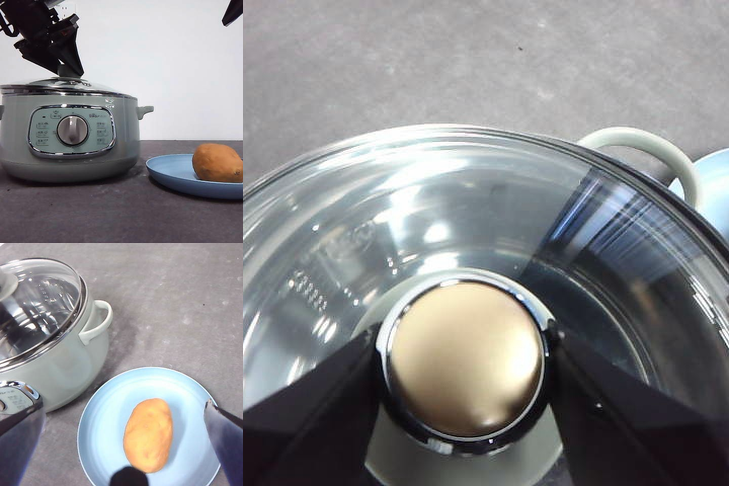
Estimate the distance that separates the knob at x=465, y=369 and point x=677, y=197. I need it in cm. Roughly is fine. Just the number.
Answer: 13
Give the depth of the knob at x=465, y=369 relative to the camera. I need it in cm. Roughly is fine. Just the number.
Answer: 10
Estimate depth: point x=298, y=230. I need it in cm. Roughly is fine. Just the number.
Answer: 18
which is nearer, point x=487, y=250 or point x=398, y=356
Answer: point x=398, y=356
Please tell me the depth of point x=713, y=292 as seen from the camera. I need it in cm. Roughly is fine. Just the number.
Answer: 19
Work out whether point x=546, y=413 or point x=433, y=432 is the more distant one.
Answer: point x=546, y=413
